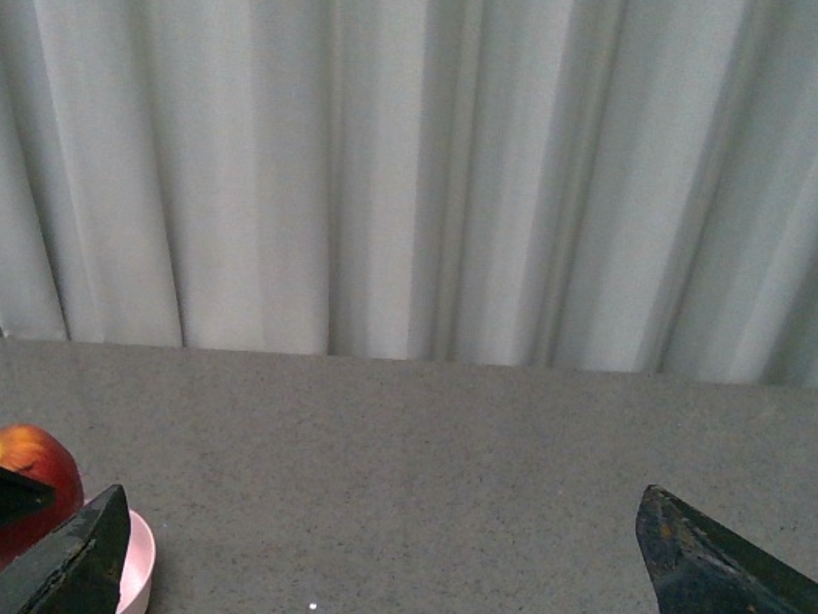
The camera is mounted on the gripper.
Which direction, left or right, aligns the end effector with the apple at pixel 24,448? left
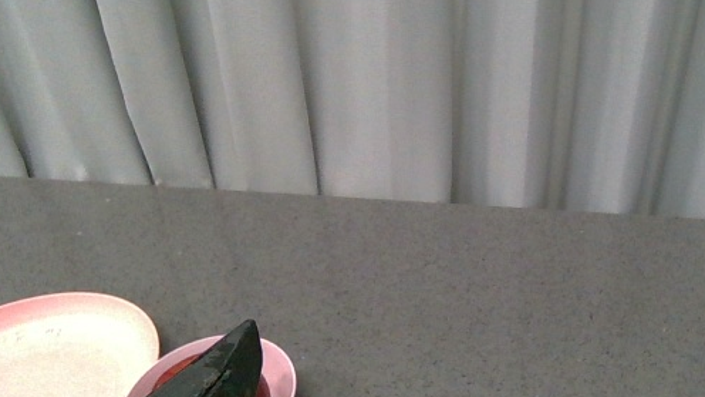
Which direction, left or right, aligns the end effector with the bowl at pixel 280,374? left
